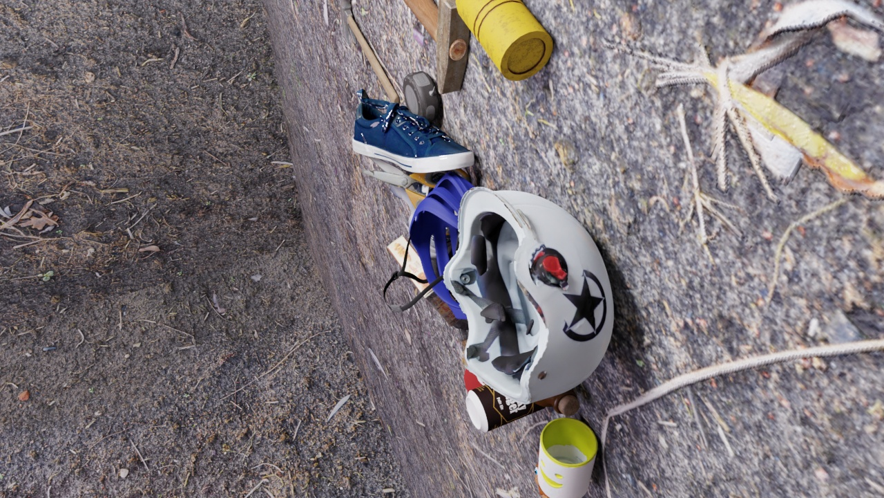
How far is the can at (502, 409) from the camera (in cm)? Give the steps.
Opposite edges: (476, 429), (537, 404)
Actual size ≈ 10.9 cm
Size in the image = sqrt((537 - 476)^2 + (429 - 404)^2) = 66 px
Focal length ≈ 630 px
Distance from the camera = focal length * actual size / size in the image = 630 * 10.9 / 66 = 104.0 cm
